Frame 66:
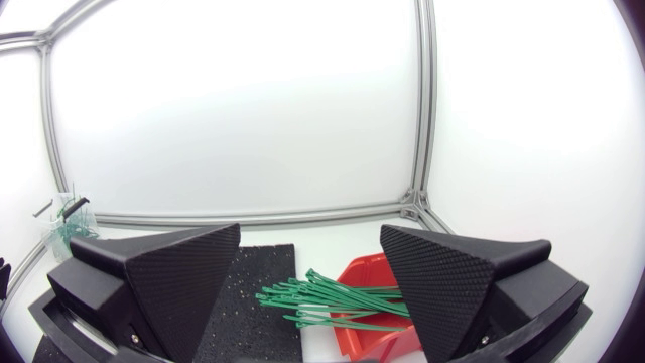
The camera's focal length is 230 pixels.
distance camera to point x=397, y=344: 210 mm
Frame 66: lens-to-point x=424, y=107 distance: 540 mm
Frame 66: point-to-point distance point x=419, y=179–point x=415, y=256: 605 mm
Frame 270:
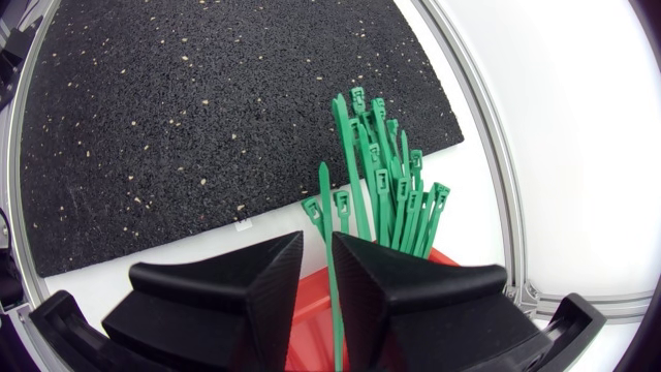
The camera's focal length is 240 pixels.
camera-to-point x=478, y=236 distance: 301 mm
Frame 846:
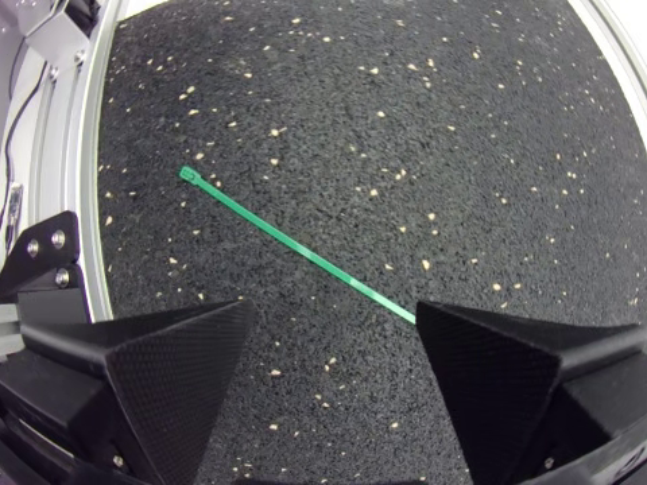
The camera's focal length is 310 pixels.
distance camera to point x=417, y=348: 192 mm
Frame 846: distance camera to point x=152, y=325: 61 mm
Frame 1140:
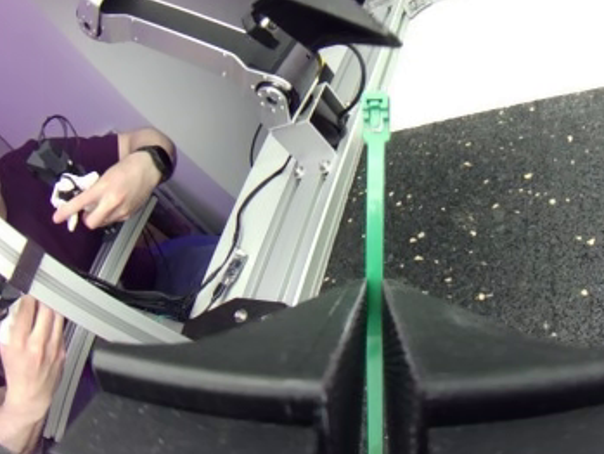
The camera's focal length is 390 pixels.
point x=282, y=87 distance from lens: 362 mm
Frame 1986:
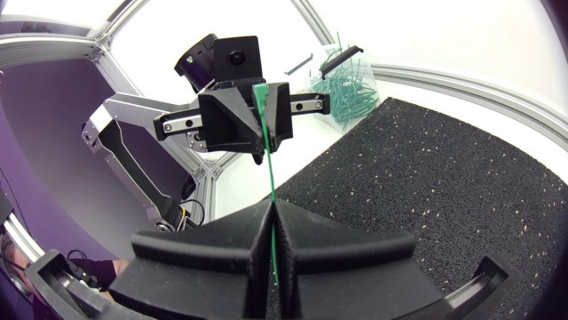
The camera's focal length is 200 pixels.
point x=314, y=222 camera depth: 62 mm
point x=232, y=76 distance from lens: 180 mm
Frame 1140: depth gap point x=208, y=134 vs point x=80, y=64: 349 mm
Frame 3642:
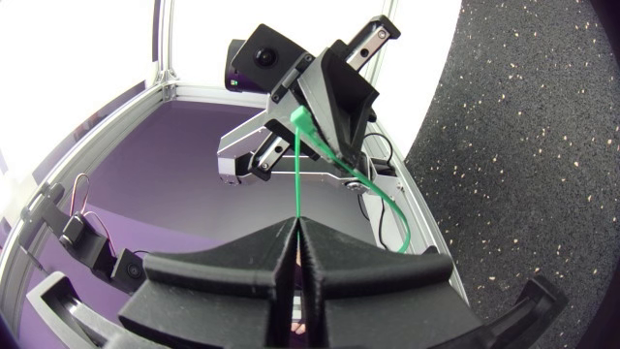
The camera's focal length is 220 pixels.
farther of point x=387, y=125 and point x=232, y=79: point x=387, y=125
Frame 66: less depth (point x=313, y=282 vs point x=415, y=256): point x=415, y=256
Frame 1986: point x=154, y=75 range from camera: 637 mm
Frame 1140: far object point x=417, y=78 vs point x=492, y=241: point x=417, y=78
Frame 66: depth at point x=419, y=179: 613 mm
